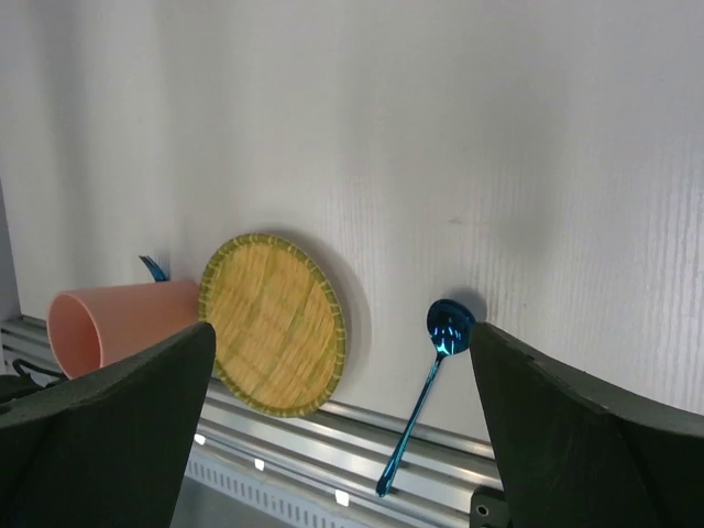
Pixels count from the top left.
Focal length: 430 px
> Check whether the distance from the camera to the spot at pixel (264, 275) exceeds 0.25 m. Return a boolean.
true
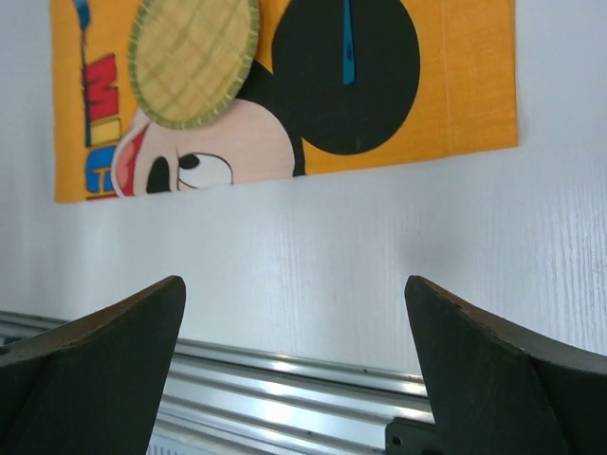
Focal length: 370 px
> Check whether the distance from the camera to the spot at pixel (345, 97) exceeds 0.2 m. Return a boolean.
true
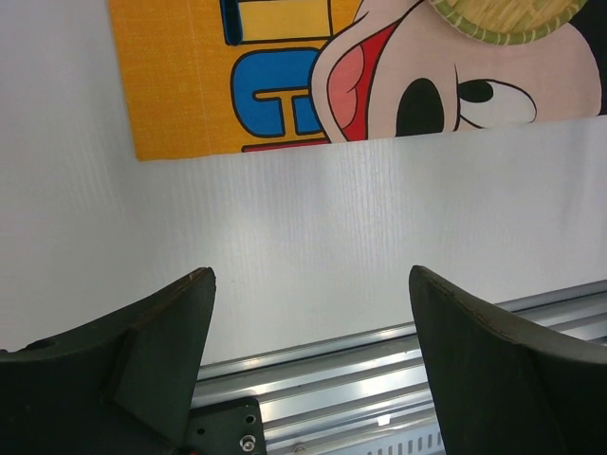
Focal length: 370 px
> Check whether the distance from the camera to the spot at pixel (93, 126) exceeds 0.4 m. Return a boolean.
false
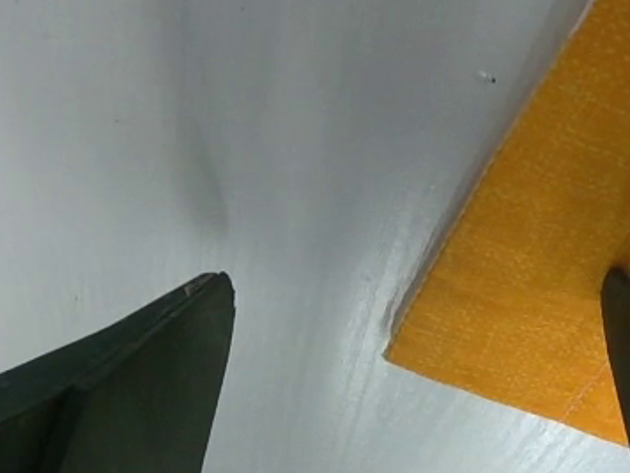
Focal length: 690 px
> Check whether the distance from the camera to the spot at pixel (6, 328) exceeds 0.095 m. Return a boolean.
true
